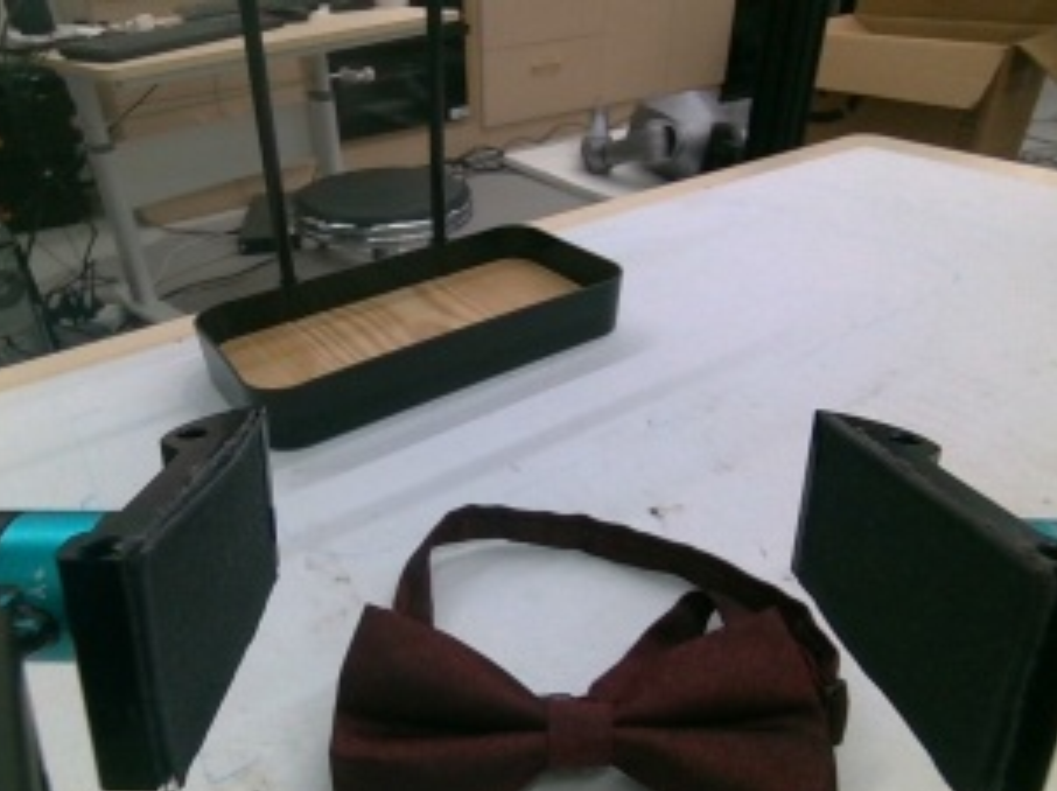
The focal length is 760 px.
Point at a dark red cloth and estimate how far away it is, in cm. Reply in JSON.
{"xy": [712, 715], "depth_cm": 18.6}
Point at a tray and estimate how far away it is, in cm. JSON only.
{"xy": [393, 309], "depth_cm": 40.8}
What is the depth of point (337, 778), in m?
0.185
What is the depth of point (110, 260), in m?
2.183
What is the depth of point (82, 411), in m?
0.355
